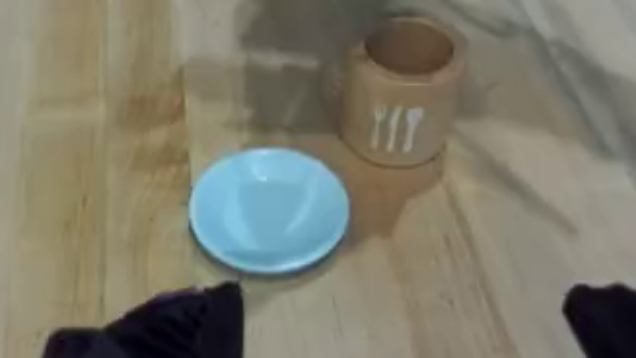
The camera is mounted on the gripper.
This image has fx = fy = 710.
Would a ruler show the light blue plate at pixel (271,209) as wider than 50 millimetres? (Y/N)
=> Y
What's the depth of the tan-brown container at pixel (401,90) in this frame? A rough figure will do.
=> 339 millimetres
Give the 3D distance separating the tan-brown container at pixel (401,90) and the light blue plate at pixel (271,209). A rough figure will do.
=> 86 millimetres
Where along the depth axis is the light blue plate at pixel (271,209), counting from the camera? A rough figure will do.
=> 360 millimetres
